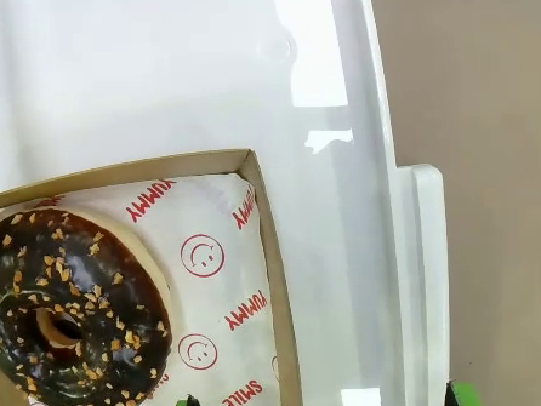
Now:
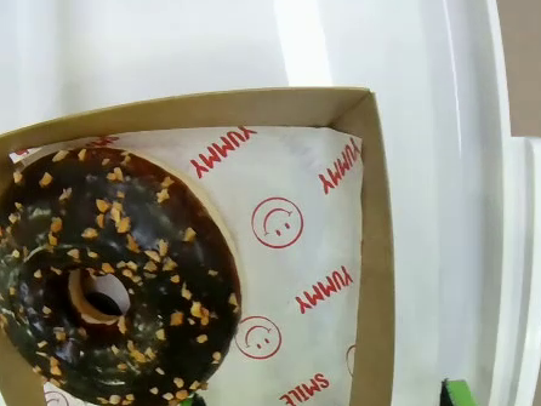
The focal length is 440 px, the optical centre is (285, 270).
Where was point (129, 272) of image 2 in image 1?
[74, 310]
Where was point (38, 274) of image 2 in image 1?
[10, 313]
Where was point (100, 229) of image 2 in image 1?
[49, 279]
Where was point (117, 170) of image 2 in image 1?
[58, 230]
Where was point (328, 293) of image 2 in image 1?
[251, 313]
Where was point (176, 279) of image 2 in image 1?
[110, 314]
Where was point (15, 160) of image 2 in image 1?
out of view
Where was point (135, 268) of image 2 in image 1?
[78, 307]
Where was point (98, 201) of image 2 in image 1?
[46, 257]
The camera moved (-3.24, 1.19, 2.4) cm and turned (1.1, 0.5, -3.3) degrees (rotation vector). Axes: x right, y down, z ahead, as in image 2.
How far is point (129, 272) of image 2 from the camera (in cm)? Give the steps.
Match in image 1: (74, 310)
Lens distortion: too large to triangulate
Depth by eye ≈ 11.8 cm
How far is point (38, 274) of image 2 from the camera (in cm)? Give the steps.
Match in image 1: (10, 313)
Lens distortion: too large to triangulate
Depth by eye ≈ 12.2 cm
